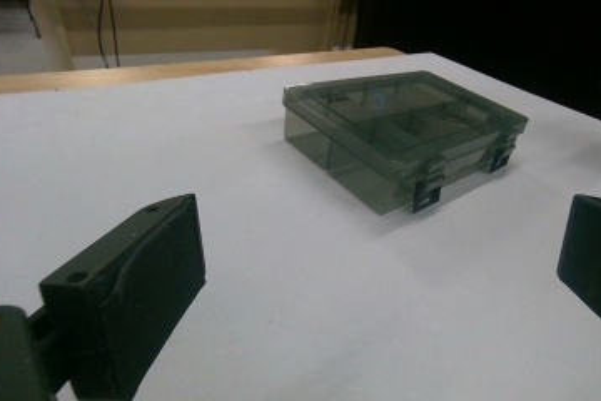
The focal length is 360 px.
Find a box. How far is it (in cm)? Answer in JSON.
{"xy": [399, 131], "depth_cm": 27.4}
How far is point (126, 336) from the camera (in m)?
0.061
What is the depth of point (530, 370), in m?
0.179
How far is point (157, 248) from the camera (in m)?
0.072
